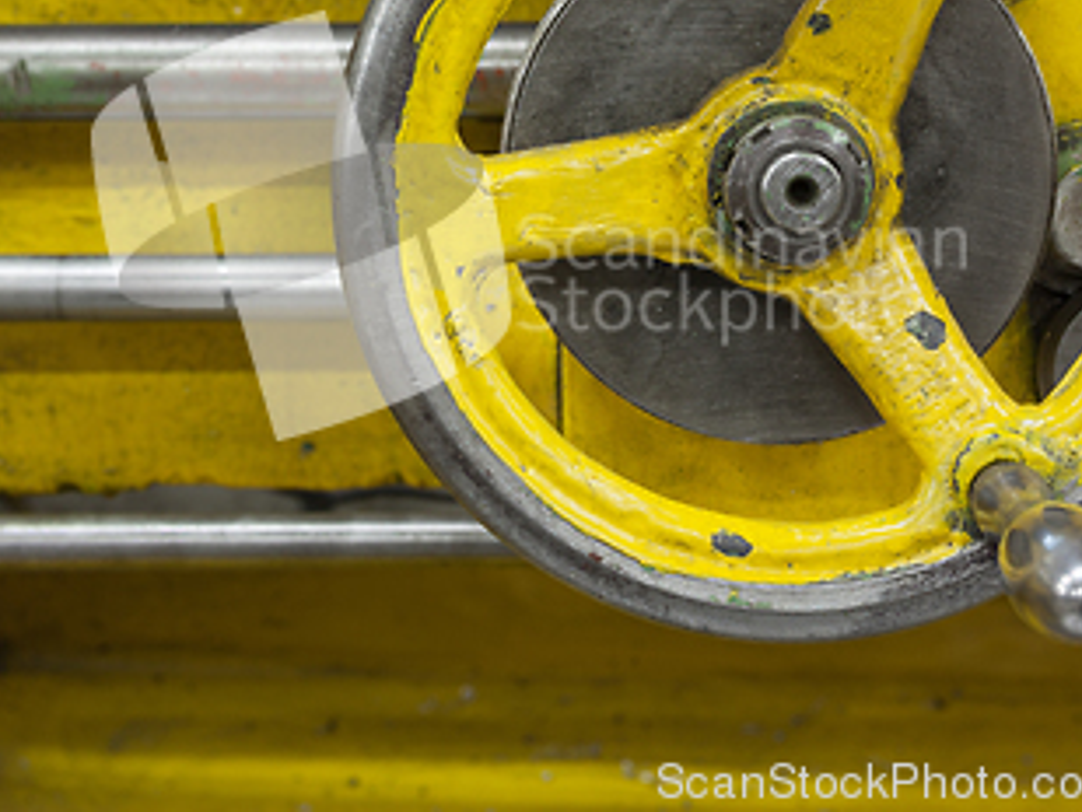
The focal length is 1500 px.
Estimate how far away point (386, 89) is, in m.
0.333
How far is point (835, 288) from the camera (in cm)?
35.7
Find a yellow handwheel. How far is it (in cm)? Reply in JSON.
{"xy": [793, 169], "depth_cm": 33.5}
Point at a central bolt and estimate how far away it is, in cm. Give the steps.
Position in the image: (793, 183)
Edges: (719, 222), (863, 145)
Size in the image = sqrt((863 - 719)^2 + (222 - 145)^2) = 163 px
Real size: about 3.7 cm
Distance from the camera = focal length * real size / size in the image = 1500 * 3.7 / 163 = 34.0 cm
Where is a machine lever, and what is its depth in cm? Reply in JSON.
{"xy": [1055, 554], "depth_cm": 28.4}
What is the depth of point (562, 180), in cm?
35.1
